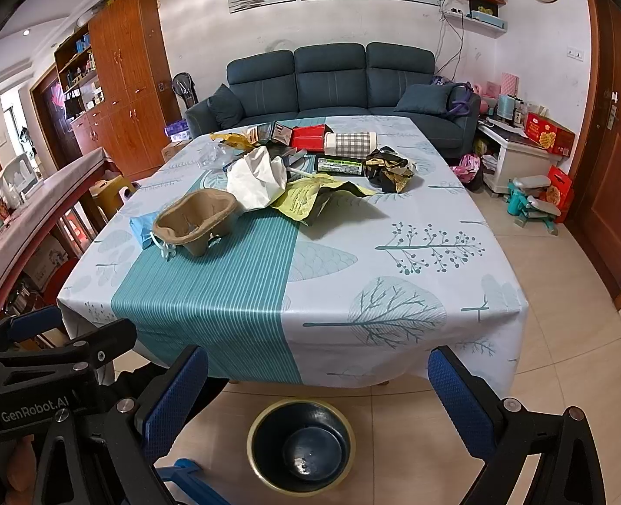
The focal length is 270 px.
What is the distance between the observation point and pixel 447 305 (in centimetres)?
22.8

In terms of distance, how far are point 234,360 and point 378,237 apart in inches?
8.91

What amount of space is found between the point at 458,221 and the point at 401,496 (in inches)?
34.17

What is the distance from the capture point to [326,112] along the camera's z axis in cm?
208.9

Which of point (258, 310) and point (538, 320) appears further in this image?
point (538, 320)

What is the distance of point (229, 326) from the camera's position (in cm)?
25.4

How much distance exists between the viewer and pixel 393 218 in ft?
1.100

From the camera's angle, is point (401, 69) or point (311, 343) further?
point (401, 69)

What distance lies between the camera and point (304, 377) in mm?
303

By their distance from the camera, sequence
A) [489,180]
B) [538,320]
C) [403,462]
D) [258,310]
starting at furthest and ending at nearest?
[489,180], [538,320], [403,462], [258,310]

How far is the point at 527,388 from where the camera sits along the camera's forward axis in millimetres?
706

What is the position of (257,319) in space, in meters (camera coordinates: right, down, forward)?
(-0.051, 0.063, 0.245)

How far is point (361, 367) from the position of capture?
0.917 feet

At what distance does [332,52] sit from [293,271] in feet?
8.086

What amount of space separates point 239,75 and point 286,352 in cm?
265.0

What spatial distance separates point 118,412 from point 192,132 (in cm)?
228.3

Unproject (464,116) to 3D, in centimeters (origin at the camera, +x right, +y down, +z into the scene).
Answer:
(118.6, -109.7, 164.5)

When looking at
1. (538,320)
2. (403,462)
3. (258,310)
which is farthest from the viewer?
(538,320)

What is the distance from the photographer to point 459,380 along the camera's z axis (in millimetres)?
84

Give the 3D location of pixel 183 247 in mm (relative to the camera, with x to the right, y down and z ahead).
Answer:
(-172, -9, 335)

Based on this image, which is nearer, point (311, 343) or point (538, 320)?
point (311, 343)

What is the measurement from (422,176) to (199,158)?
0.544 metres

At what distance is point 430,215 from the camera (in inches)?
13.22
